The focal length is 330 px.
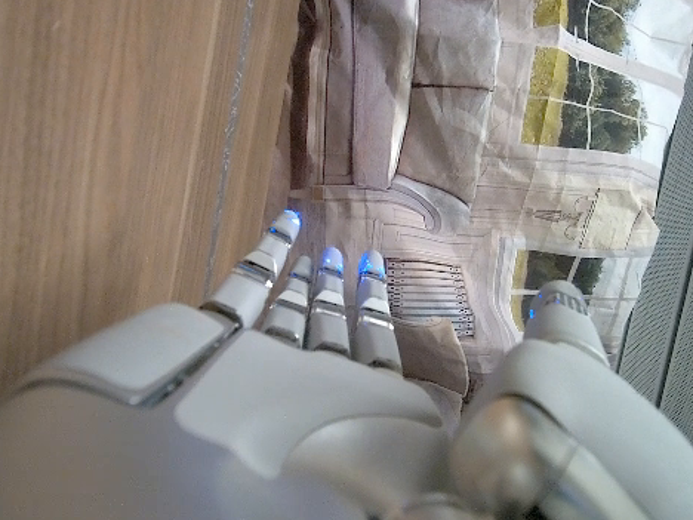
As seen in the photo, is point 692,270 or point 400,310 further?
point 692,270

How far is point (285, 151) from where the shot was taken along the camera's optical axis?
61.3 centimetres

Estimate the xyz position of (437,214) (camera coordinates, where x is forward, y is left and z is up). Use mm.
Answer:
(646, -181, 82)

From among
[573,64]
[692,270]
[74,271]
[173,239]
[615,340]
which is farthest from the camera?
[692,270]

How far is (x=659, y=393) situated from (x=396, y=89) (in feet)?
4.875

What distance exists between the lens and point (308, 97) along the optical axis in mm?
600

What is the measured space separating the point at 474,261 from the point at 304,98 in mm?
430

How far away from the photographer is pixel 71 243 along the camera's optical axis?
0.574 feet

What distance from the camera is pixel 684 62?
687mm

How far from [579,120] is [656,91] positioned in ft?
0.725

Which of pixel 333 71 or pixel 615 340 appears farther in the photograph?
pixel 615 340

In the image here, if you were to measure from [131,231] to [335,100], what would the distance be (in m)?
0.457

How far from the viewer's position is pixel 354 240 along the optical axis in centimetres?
58.4

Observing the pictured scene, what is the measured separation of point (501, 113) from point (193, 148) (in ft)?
1.745

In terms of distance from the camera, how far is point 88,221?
0.183 m

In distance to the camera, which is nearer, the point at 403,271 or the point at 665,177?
the point at 403,271

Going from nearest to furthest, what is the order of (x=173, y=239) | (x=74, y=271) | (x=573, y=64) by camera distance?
(x=74, y=271) < (x=173, y=239) < (x=573, y=64)

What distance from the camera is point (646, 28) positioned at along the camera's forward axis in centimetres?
66.0

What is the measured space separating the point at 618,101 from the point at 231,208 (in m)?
0.712

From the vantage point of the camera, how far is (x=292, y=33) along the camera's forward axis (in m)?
0.584

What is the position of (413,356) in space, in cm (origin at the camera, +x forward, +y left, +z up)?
(63.8, -13.4, -17.5)

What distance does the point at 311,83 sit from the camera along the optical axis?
0.599 metres

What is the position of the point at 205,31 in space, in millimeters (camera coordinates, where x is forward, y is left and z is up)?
(275, 110, 165)
